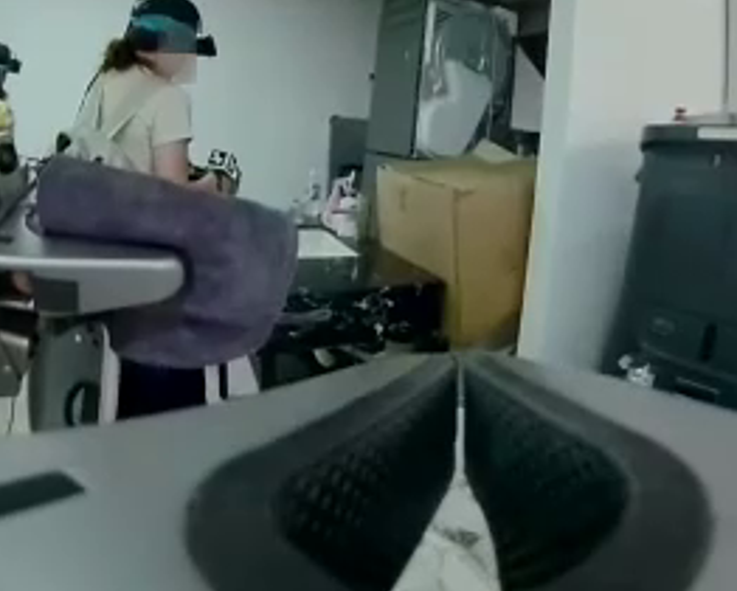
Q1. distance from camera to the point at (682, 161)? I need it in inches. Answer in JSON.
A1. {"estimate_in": 29.8}

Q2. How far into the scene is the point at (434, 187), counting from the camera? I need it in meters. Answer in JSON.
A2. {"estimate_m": 1.091}

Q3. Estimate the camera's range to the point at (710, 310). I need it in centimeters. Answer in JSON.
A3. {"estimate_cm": 76.8}

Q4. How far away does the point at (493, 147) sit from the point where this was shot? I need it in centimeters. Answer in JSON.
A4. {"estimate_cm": 155.9}

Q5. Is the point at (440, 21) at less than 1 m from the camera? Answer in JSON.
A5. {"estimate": false}

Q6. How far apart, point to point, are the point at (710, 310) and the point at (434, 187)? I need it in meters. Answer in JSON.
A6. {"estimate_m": 0.735}

